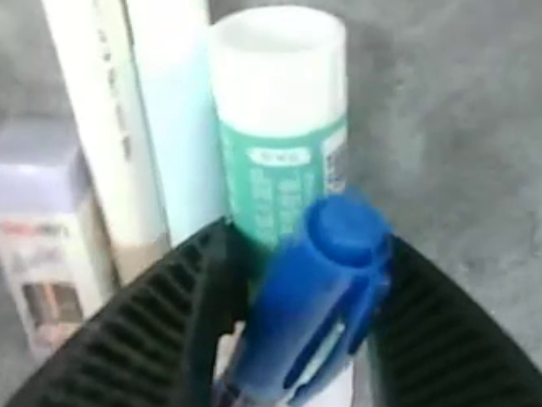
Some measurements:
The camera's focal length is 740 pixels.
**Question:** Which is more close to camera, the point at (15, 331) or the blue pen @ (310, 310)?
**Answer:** the blue pen @ (310, 310)

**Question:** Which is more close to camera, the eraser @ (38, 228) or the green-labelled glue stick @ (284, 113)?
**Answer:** the green-labelled glue stick

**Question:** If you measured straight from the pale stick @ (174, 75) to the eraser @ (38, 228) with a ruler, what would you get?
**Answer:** 3.7 cm

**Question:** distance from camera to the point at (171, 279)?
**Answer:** 11.1 cm

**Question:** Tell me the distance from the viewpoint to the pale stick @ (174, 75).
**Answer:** 11.0 cm

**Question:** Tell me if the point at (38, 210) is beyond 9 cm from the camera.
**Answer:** yep

